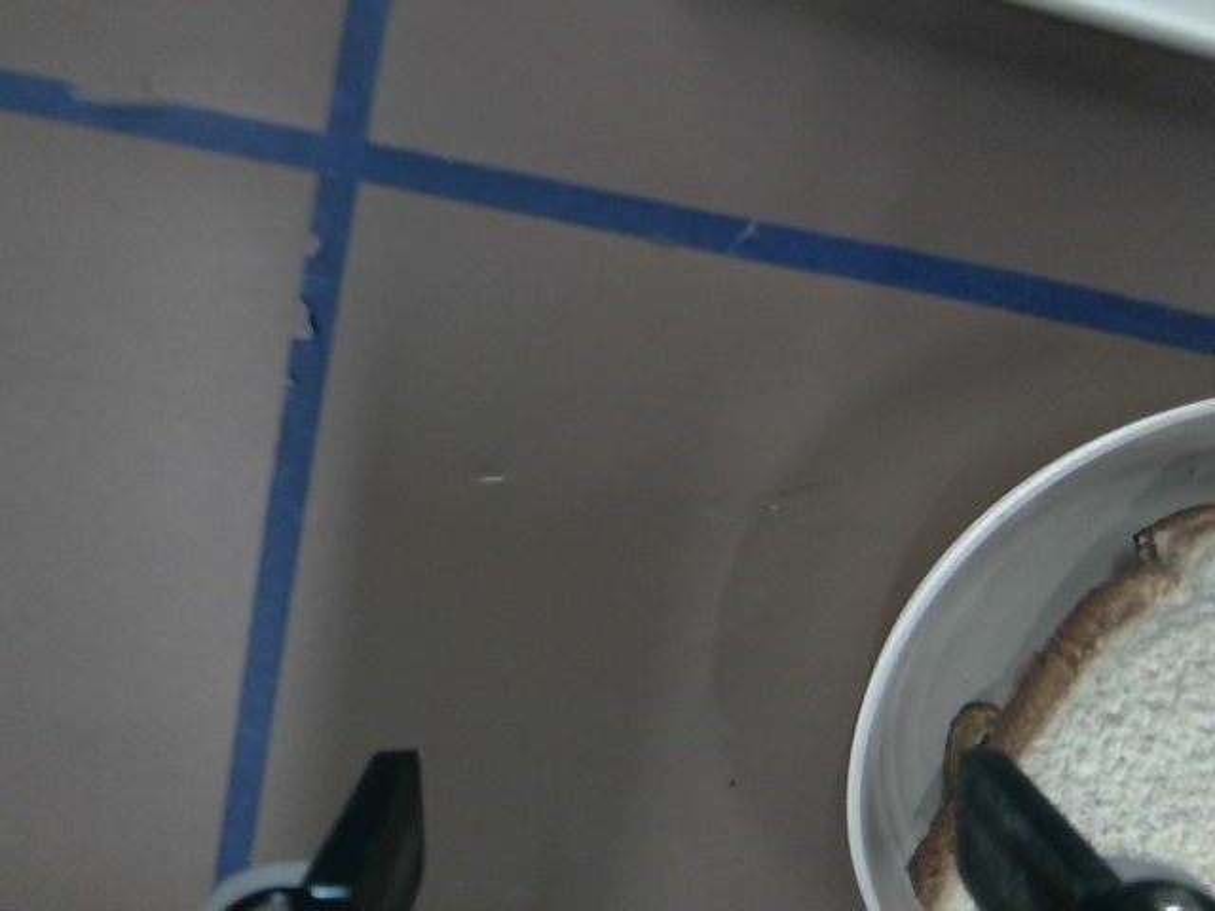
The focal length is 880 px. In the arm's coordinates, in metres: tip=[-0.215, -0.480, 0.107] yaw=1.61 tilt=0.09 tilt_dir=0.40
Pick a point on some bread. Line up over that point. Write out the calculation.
Bread: at (1107, 722)
Going straight down, the gripper lands at: (650, 612)
Offset right in the picture ≈ 0.116 m
Offset up in the picture ≈ -0.025 m
Picture right, in the arm's axes = (cos(yaw), sin(yaw)) = (cos(1.61), sin(1.61)) = (-0.039, 0.999)
Picture up, in the arm's axes = (-sin(yaw), cos(yaw)) = (-0.999, -0.039)
Move = offset right × picture right + offset up × picture up = 0.116 × (-0.039, 0.999) + (-0.025) × (-0.999, -0.039) = (0.020, 0.117) m
Target = tip + move = (-0.215, -0.480) + (0.020, 0.117) = (-0.195, -0.363) m
Length of the move = √(0.020² + 0.117²) = 0.119 m
Lined up before the move (within 0.02 m)? 0.119 ≥ 0.02, so no
